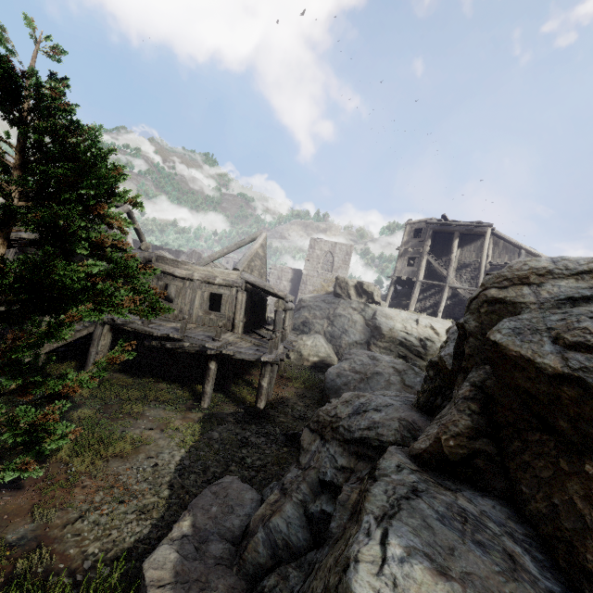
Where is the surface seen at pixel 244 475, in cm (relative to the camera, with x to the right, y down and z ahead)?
(-142, 487, 805)

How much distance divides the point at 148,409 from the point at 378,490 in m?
9.99

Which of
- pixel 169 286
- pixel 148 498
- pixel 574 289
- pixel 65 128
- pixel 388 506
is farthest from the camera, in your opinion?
pixel 169 286

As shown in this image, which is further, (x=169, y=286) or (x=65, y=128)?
(x=169, y=286)

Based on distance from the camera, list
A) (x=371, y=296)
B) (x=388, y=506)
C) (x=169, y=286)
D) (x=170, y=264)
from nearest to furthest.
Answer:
(x=388, y=506)
(x=170, y=264)
(x=169, y=286)
(x=371, y=296)

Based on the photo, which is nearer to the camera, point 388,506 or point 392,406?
point 388,506

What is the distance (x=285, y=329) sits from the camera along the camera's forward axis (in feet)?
57.0

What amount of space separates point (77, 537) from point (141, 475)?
6.11 ft

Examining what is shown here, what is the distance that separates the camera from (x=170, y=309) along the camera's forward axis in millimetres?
5609

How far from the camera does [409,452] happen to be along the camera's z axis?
13.7ft

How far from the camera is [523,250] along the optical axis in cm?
2475

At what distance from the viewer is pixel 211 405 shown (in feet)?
39.5

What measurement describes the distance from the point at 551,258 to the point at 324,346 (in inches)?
711

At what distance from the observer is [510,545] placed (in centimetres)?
278

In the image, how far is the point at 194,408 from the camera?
11406mm

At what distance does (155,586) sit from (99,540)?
7.73ft

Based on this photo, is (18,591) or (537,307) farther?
(18,591)

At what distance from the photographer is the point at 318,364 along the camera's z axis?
2145 centimetres

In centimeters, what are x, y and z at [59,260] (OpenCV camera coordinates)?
(-272, -41, 341)

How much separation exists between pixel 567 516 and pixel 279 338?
39.3 feet

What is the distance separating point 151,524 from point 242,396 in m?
7.53

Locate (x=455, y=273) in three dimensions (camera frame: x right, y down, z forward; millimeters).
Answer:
(14621, -2089, 27281)

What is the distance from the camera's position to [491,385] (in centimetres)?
389
